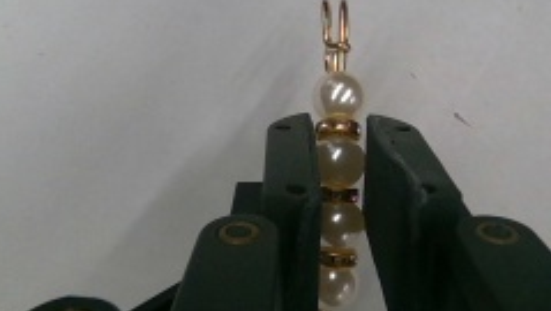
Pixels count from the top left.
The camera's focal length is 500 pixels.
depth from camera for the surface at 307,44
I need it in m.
0.143 m.
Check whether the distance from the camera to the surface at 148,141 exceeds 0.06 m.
Yes.
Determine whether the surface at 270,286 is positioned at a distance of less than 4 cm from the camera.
No.
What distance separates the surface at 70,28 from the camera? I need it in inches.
5.4 in.
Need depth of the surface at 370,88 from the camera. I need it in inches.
5.6 in.
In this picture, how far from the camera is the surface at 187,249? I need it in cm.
13.0 cm.
